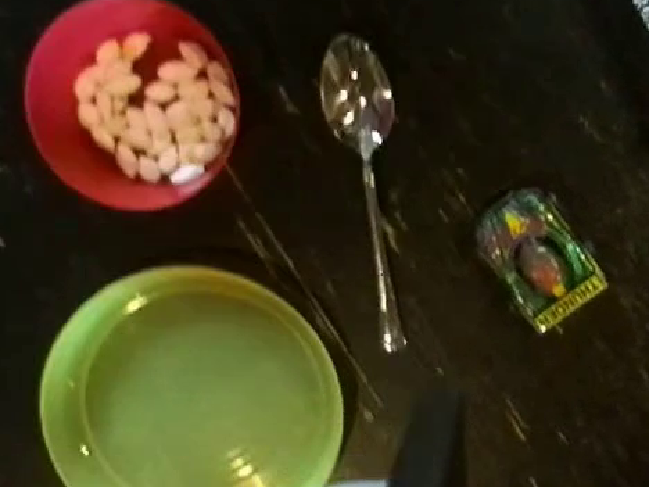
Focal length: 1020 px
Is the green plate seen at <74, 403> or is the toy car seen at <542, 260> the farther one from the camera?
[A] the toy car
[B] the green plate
[B]
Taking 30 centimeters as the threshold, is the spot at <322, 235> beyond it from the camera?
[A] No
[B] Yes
[B]
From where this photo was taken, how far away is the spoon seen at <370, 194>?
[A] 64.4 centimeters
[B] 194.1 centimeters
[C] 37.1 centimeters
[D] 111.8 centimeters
[A]
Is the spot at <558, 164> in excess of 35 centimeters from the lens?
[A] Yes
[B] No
[A]
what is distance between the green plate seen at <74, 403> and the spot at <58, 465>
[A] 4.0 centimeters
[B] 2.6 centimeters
[A]
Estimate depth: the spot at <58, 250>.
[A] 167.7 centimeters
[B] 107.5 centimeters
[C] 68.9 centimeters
[C]
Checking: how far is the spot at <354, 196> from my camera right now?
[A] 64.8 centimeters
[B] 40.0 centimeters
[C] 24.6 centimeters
[A]
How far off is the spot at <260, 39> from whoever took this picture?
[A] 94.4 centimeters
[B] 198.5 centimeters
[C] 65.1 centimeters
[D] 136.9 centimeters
[C]
